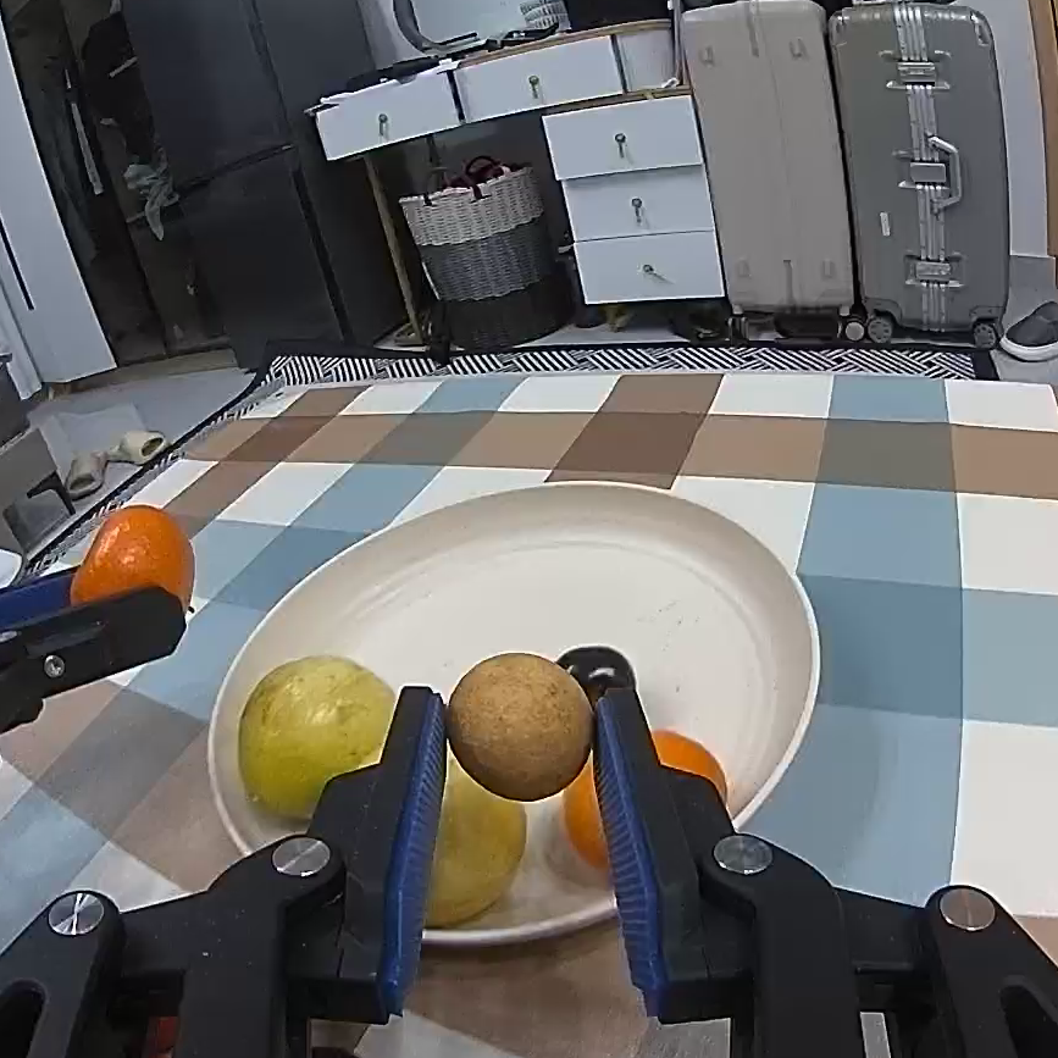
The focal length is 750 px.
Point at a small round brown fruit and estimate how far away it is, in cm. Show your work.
Location: (518, 715)
Opposite edges: (464, 676), (576, 774)
Apparent size = √((576 - 464)² + (774 - 676)²) = 149 px
Real size ≈ 2.4 cm
Distance = focal length · real size / apparent size = 750 · 2.4 / 149 = 12.1 cm
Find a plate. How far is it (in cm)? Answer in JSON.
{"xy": [552, 566], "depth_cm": 29.4}
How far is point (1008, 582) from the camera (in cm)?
23.0
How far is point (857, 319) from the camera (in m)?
1.436
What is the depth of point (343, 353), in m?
1.988
